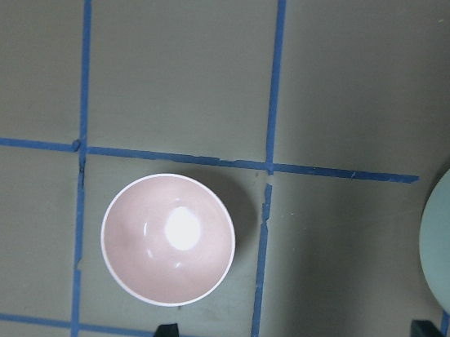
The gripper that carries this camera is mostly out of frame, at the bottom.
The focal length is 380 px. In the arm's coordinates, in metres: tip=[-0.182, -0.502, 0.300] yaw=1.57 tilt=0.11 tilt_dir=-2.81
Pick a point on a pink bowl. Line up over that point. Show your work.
Pink bowl: at (168, 234)
Going straight down, the gripper lands at: (284, 240)
Error right in the image ≈ -0.144 m
Error up in the image ≈ 0.010 m
Image right, in the arm's axes = (cos(yaw), sin(yaw)) = (cos(1.57), sin(1.57)) = (0.001, 1.000)
Image up, in the arm's axes = (-sin(yaw), cos(yaw)) = (-1.000, 0.001)
Move = error right × image right + error up × image up = -0.144 × (0.001, 1.000) + 0.010 × (-1.000, 0.001) = (-0.010, -0.144) m
Goal = tip + move = (-0.182, -0.502) + (-0.010, -0.144) = (-0.192, -0.646) m
Distance to move = √((-0.010)² + (-0.144)²) = 0.144 m
Lined up before moving (within 0.02 m)? 0.144 ≥ 0.02, so no
